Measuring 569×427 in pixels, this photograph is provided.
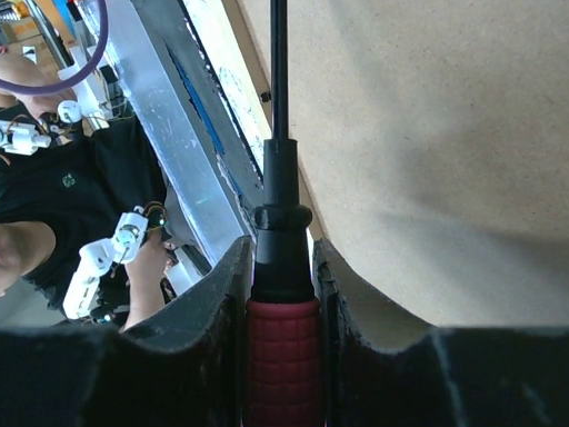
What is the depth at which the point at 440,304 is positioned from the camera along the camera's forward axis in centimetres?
14.7

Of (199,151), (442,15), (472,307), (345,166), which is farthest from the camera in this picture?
(199,151)

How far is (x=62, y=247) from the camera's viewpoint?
3.407 ft

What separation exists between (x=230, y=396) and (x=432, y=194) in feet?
0.244

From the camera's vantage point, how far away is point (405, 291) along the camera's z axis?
166 mm

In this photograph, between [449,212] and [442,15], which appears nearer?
[442,15]

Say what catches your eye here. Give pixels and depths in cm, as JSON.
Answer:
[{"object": "screwdriver", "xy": [280, 350], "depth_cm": 10.6}]

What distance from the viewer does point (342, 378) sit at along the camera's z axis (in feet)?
0.269

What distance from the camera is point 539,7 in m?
0.069

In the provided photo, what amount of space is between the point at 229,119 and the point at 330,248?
175 millimetres

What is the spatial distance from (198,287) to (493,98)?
0.250ft

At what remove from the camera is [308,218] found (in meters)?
0.115

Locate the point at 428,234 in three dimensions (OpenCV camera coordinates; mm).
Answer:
(44, 6, 132)

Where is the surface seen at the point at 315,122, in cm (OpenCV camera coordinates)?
(1.1, -3.4, 16.2)

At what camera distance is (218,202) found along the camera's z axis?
1.489 feet

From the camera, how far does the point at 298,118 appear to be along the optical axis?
171 millimetres

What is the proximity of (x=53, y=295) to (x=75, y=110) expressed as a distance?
438 millimetres

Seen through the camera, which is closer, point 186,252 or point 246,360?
point 246,360
